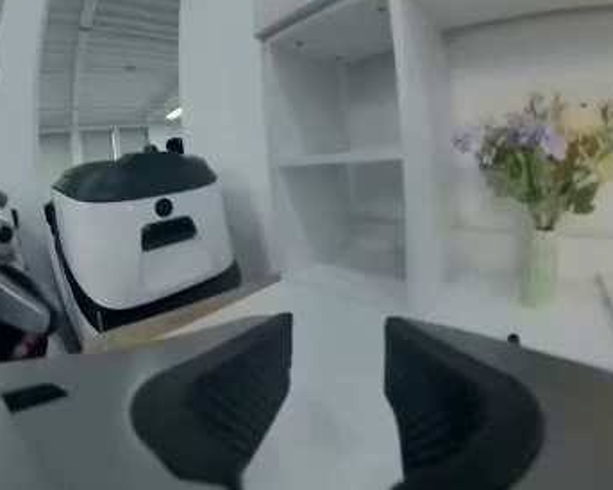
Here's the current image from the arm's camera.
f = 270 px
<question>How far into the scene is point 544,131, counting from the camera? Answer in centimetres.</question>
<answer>23.7</answer>
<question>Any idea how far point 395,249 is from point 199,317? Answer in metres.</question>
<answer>0.490</answer>
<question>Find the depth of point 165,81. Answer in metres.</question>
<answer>3.446</answer>
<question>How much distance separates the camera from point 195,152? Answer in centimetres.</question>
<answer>132.3</answer>
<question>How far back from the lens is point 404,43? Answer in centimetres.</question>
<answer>26.7</answer>
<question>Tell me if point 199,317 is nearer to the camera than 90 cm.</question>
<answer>yes</answer>
